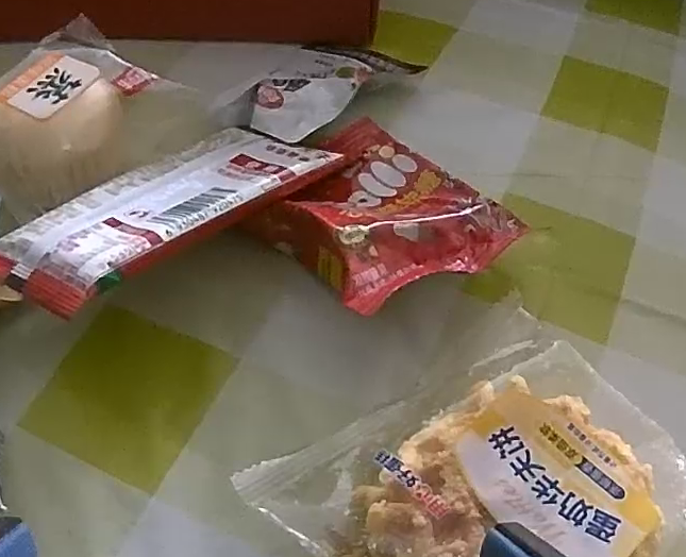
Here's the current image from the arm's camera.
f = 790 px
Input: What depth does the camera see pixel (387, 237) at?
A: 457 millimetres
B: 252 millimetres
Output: B
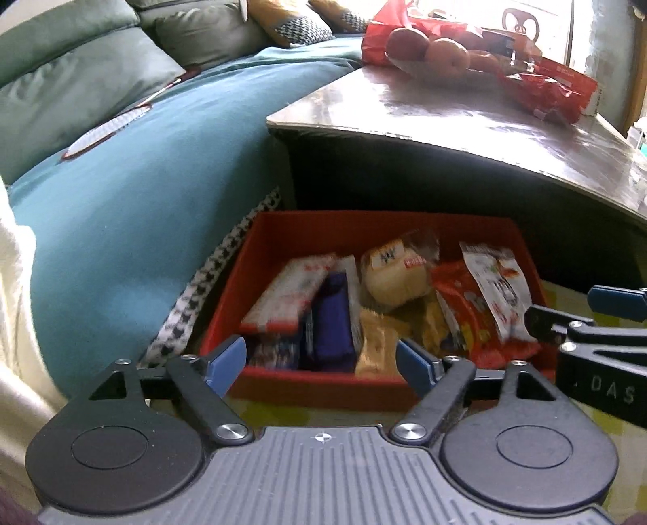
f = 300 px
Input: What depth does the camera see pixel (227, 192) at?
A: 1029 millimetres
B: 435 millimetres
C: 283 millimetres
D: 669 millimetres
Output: C
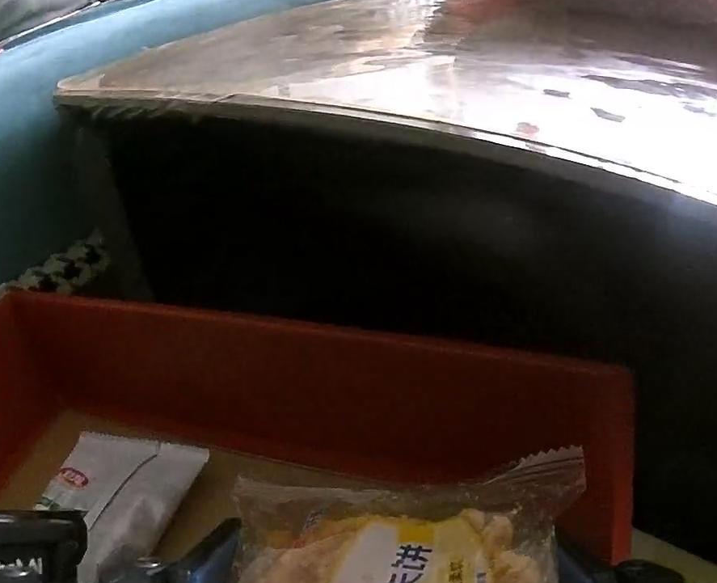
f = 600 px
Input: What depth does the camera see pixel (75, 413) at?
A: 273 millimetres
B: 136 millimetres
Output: A
